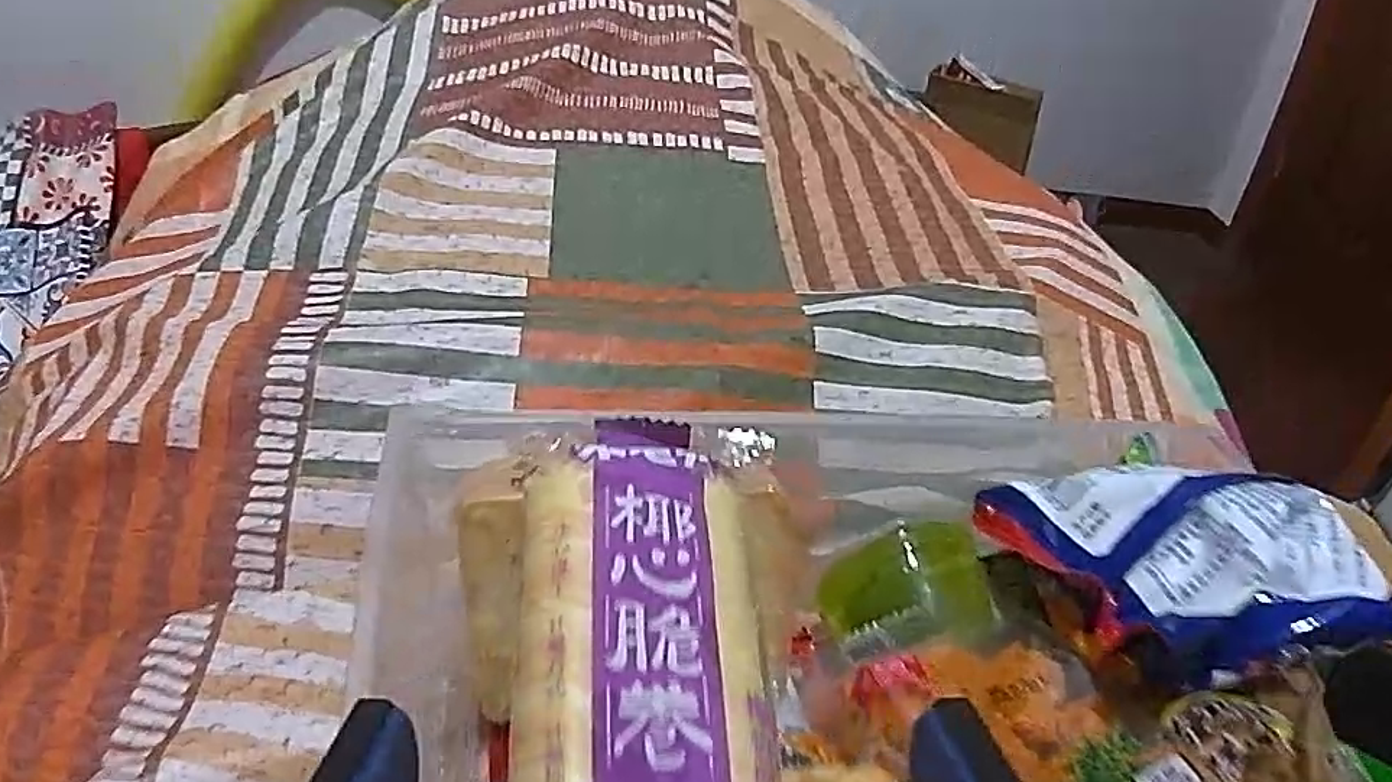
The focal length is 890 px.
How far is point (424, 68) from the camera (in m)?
0.48
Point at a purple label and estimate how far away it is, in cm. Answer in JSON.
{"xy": [662, 750], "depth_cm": 13.5}
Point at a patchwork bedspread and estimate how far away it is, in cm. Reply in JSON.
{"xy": [638, 182], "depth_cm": 42.7}
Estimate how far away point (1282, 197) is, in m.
1.75
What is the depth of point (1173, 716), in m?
0.18
